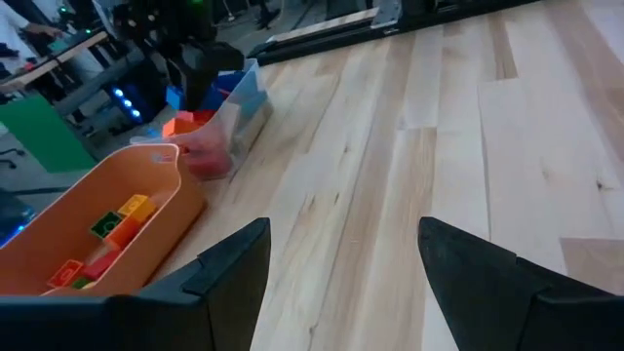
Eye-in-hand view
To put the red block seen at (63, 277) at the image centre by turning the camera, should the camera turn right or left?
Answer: left
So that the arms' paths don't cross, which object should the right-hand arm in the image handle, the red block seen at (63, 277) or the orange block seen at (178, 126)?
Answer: the orange block
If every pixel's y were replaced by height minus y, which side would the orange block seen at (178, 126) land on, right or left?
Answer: left
